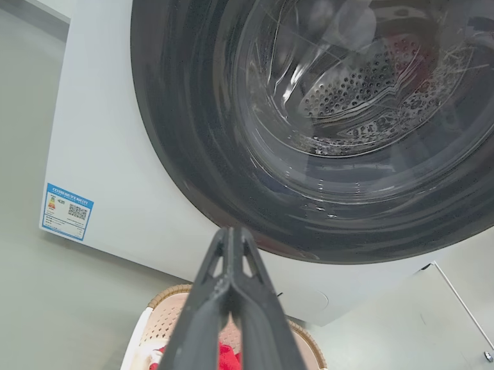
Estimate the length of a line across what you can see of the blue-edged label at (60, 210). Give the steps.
True size ≈ 7.5 cm
Endpoints: (44, 205), (88, 219)
Size in the image = √((88 − 44)² + (219 − 205)²) = 46 px
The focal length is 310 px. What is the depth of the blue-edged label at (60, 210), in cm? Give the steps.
Depth = focal length × true size / size in the image = 310 × 7.5 / 46 = 50.5 cm
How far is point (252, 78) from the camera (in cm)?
35.5
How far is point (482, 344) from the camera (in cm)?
112.6
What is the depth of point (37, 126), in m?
0.711
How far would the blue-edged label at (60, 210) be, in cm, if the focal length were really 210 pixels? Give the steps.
Depth = focal length × true size / size in the image = 210 × 7.5 / 46 = 34.2 cm
